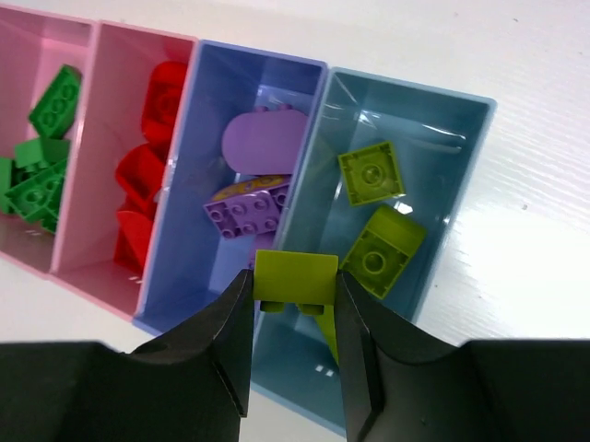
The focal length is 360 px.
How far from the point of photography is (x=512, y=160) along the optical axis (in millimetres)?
210

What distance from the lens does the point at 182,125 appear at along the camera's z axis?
20.0 centimetres

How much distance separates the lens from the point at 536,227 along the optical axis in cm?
20.7

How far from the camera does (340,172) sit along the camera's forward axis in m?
0.24

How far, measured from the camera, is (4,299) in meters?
0.36

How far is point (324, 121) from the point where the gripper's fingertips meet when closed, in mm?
81

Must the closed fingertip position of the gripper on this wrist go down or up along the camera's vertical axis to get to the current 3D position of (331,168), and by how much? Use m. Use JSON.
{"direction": "up", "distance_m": 0.056}

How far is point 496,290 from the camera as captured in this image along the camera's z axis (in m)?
0.22

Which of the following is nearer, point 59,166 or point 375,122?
point 375,122

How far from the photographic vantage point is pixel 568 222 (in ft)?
0.66

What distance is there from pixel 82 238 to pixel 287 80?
0.17 m

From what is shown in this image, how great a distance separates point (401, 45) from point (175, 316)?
0.731 feet

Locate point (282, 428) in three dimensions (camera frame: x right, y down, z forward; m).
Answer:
(-0.014, 0.150, 0.266)

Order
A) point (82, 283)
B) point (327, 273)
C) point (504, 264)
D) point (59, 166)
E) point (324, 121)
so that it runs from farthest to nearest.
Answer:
point (59, 166) > point (82, 283) > point (504, 264) > point (324, 121) > point (327, 273)

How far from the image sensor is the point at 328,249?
0.801 ft

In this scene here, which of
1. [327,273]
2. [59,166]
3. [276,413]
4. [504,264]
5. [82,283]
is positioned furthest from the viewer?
[59,166]

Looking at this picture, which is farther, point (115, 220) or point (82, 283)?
point (115, 220)

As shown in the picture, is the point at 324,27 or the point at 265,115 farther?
the point at 324,27

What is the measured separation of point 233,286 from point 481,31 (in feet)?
0.68

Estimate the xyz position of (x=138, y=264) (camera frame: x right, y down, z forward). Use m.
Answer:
(-0.123, 0.030, 0.274)

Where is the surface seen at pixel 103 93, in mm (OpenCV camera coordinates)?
(-127, -85, 231)

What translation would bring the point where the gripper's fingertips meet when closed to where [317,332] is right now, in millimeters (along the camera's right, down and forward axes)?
(14, 52, 99)

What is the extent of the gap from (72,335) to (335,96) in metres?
0.32

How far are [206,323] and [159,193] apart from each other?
0.510 ft

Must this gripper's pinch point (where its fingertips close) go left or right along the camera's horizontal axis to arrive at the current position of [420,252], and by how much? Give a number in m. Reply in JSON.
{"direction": "right", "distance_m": 0.073}

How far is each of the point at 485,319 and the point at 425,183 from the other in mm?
90

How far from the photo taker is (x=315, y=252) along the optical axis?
0.793 ft
